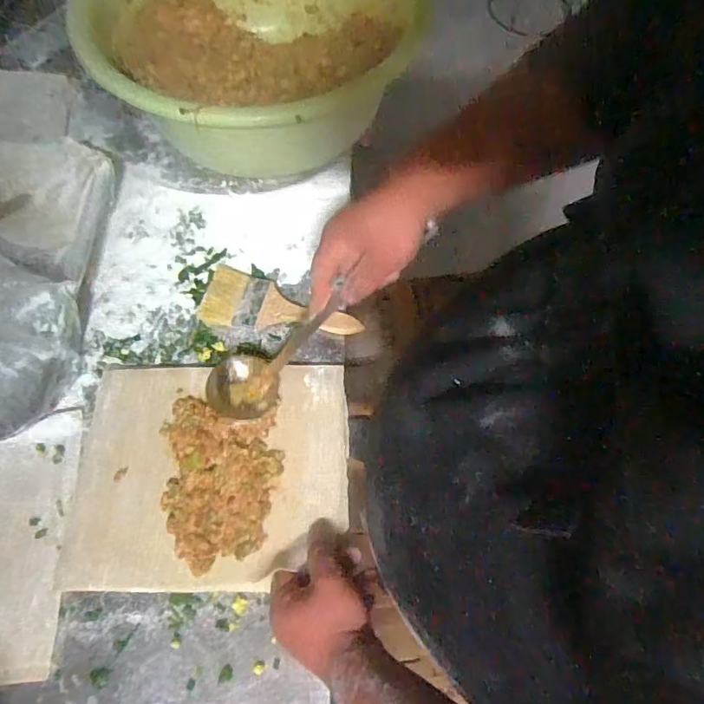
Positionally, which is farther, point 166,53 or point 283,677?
point 166,53

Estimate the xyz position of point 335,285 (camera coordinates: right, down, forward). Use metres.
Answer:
(-0.015, -0.061, 0.472)

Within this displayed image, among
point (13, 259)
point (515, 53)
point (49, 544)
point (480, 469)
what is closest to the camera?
point (480, 469)

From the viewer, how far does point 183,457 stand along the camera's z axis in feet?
1.779

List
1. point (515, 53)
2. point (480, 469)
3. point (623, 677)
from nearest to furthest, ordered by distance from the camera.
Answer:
point (623, 677) → point (480, 469) → point (515, 53)

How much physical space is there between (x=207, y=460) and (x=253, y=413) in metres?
0.068

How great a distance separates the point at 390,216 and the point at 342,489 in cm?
28.5

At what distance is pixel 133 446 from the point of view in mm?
549

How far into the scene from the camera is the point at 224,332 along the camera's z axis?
0.616m

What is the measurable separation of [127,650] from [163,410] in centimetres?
23.2

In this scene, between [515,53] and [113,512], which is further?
[515,53]

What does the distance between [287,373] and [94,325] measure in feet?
0.823

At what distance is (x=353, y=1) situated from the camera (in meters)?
0.799

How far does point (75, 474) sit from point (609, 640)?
0.517 m

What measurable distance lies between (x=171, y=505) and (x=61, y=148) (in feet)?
1.606

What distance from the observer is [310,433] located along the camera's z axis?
0.556 m

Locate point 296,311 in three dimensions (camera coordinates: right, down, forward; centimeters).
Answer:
(-6.8, -4.9, 61.9)

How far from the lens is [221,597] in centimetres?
49.7

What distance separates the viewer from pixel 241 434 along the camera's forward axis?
0.548 m

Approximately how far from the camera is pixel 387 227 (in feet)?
1.479

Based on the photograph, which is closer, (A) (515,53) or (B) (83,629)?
(B) (83,629)

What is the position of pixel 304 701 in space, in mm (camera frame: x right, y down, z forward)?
(-43, 319, 465)

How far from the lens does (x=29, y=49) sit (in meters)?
0.819
